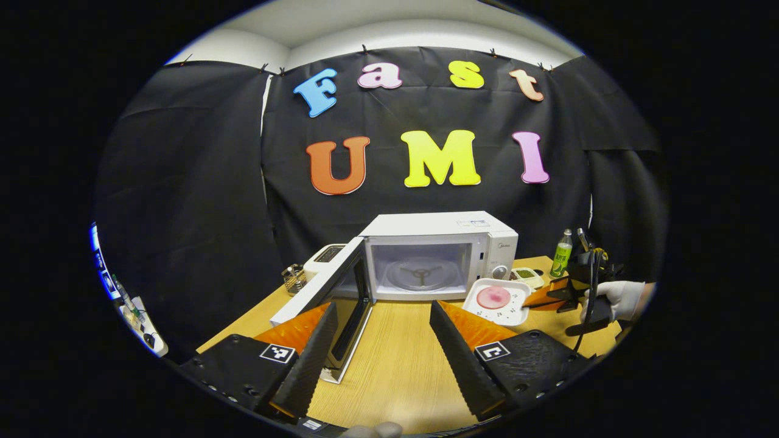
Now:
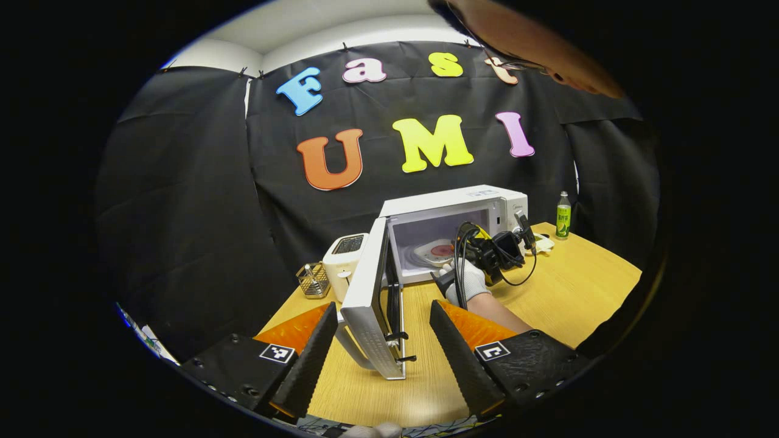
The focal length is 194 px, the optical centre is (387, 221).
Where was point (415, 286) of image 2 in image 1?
[387, 303]
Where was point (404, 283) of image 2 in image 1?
[377, 298]
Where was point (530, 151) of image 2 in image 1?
[544, 177]
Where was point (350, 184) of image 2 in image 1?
[352, 192]
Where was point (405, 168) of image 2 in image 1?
[407, 182]
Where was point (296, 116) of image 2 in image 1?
[309, 117]
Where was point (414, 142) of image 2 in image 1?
[421, 156]
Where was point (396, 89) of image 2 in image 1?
[410, 98]
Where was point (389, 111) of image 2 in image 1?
[400, 121]
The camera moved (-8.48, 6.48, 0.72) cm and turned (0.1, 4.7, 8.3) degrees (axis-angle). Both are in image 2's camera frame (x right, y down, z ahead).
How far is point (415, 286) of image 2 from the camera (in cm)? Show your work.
Same point in image 1: (387, 303)
Lens distortion: too large to triangulate
Depth by eye ≈ 51.5 cm
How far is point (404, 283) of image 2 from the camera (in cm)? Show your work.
Same point in image 1: (377, 298)
Lens distortion: too large to triangulate
Depth by eye ≈ 51.3 cm
